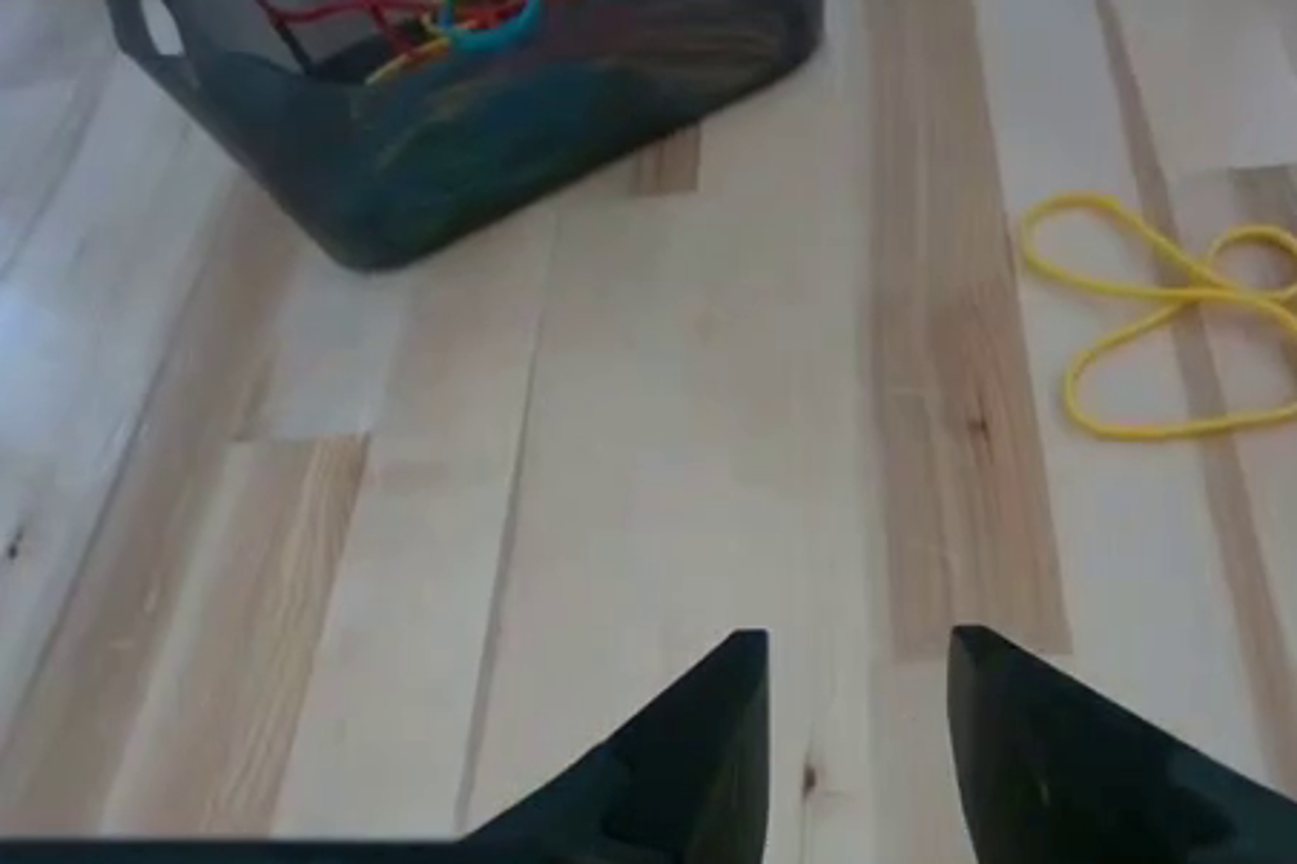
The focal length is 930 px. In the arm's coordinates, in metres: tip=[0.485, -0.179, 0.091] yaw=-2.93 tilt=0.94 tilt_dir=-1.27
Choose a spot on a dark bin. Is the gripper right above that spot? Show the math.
Dark bin: at (403, 159)
Where the gripper would land: (891, 853)
Offset right in the image ≈ -0.125 m
Offset up in the image ≈ 0.184 m
Image right, in the arm's axes = (cos(yaw), sin(yaw)) = (cos(-2.93), sin(-2.93)) = (-0.978, -0.210)
Image up, in the arm's axes = (-sin(yaw), cos(yaw)) = (0.210, -0.978)
Move = offset right * image right + offset up * image up = -0.125 * (-0.978, -0.210) + 0.184 * (0.210, -0.978) = (0.161, -0.154) m
Target = tip + move = (0.485, -0.179) + (0.161, -0.154) = (0.646, -0.333) m
Distance to move = sqrt(0.161^2 + (-0.154)^2) = 0.223 m
Lined up (within 0.02 m)? 0.223 >= 0.02, so no
